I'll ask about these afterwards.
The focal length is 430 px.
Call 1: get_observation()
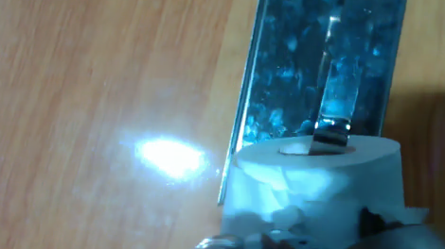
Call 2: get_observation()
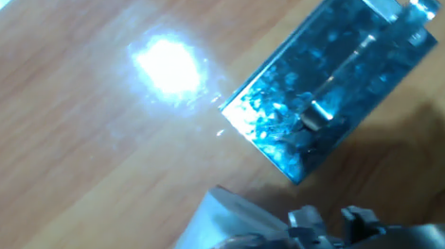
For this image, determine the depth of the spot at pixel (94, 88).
I'd say 38.4 cm.
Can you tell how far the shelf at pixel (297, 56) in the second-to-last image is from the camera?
Looks like 29.5 cm.
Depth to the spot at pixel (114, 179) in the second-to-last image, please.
It's roughly 30.1 cm from the lens.
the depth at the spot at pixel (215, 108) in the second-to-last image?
Roughly 30.3 cm.
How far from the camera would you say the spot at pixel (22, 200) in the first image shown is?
Its depth is about 30.2 cm.
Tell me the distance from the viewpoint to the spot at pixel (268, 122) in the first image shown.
It's roughly 29.2 cm from the lens.
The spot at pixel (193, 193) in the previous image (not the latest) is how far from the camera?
I'd estimate 29.9 cm.
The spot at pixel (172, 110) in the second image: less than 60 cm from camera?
Yes.
